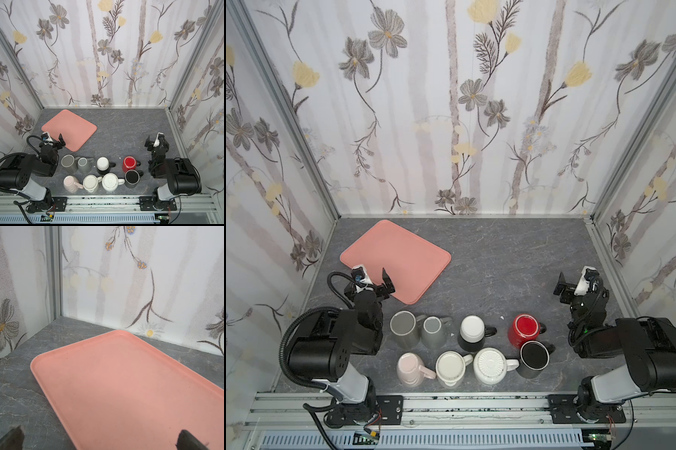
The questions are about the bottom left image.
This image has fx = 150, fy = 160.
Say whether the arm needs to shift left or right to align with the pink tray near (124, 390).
right
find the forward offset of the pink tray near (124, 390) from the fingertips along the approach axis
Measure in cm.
15.5 cm
